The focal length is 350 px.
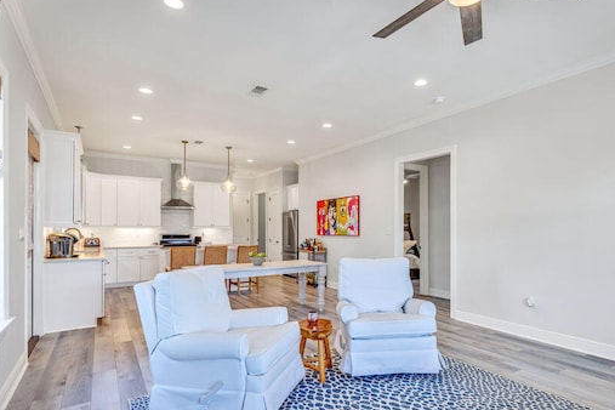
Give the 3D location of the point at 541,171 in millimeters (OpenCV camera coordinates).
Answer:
(2539, -357, 3719)

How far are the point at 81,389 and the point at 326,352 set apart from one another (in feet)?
6.17

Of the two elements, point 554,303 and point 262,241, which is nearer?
point 554,303

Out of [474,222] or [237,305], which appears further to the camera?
[237,305]

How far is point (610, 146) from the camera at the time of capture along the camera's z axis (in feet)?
10.5

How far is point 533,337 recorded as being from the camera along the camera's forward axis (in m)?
3.65

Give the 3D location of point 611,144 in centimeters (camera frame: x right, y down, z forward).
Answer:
(286, -56, 321)

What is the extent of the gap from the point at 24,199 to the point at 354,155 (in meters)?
4.78

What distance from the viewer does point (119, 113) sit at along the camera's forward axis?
16.7 feet

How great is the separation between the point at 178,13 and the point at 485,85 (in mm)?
3199

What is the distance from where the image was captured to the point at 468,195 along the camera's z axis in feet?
14.7

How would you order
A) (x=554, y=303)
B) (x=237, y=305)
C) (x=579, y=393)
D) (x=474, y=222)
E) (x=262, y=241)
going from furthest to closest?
(x=262, y=241)
(x=237, y=305)
(x=474, y=222)
(x=554, y=303)
(x=579, y=393)

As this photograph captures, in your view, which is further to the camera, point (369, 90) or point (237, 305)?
point (237, 305)

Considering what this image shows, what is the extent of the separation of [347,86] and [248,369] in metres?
3.15

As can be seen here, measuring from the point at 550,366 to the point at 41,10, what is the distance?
4996 millimetres

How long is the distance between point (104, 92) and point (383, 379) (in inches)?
171

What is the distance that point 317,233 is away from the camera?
7481mm

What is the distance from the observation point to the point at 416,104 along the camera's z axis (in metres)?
4.61

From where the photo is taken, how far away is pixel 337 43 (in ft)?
10.3

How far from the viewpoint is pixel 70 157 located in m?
4.41

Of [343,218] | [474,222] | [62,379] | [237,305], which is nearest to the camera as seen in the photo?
[62,379]

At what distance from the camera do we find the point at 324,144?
22.3 ft

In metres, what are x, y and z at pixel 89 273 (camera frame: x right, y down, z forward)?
(-2.67, 0.85, 4.45)
